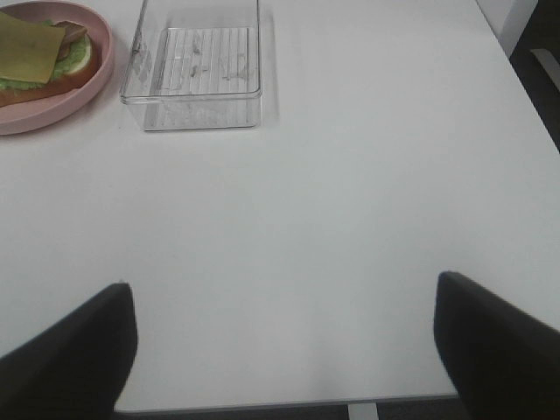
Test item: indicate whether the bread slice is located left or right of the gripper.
left

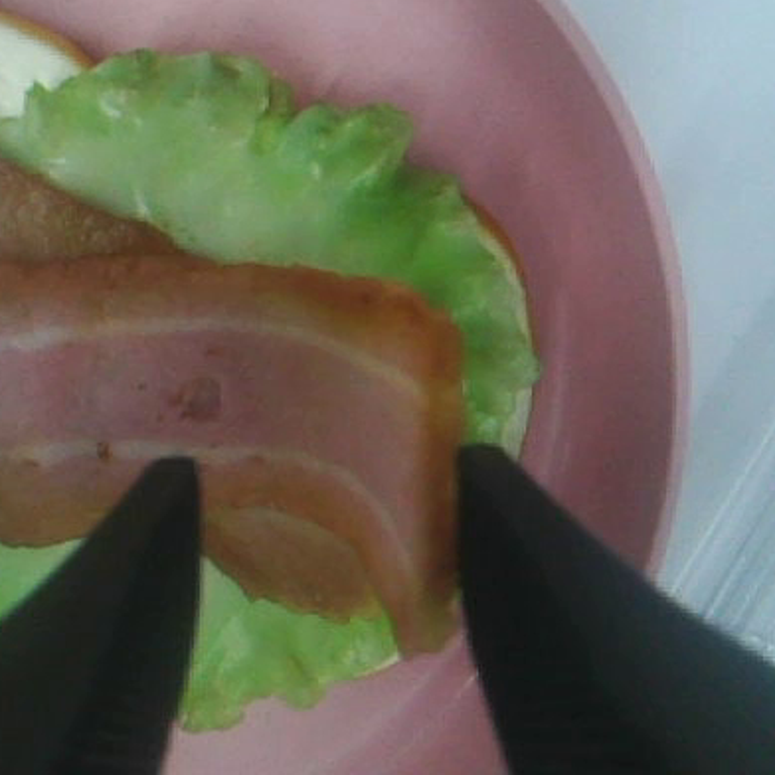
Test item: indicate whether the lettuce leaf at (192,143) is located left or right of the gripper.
left

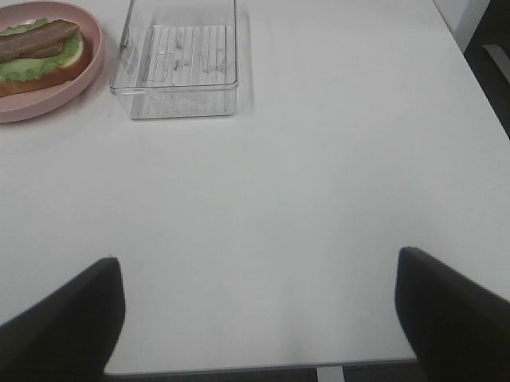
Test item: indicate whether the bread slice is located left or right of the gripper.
left

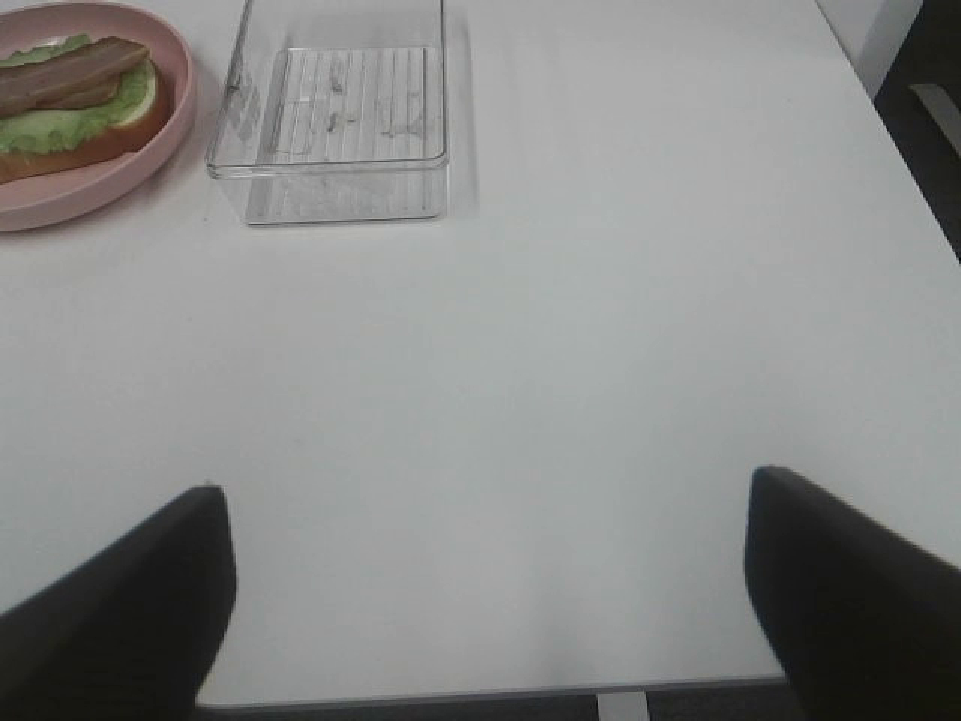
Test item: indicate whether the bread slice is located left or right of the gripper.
left

